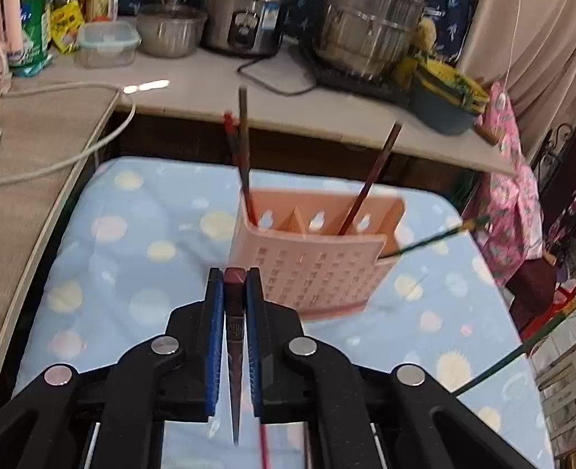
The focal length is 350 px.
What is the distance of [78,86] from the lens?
1.707ft

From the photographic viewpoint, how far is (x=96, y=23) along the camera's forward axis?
0.665 meters

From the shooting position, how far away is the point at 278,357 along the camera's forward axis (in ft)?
0.268

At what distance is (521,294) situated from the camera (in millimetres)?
1058

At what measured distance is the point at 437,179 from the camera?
99.5 cm

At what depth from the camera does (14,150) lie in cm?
37.0

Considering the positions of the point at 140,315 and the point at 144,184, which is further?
the point at 144,184

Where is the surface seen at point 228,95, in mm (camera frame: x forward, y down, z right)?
(684, -291, -120)

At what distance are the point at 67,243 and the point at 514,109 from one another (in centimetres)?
160.3

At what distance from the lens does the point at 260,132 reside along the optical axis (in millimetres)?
770

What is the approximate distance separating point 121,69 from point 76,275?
0.535 metres

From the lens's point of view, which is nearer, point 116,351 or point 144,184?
point 116,351

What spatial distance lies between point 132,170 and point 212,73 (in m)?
0.371

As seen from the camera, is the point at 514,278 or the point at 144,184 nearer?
the point at 144,184

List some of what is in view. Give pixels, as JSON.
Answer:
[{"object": "dark red chopstick", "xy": [235, 364]}]

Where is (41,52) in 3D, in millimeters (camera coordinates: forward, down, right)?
(540, -386, -530)

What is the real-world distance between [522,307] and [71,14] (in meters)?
1.722

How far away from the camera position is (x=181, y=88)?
2.144 ft
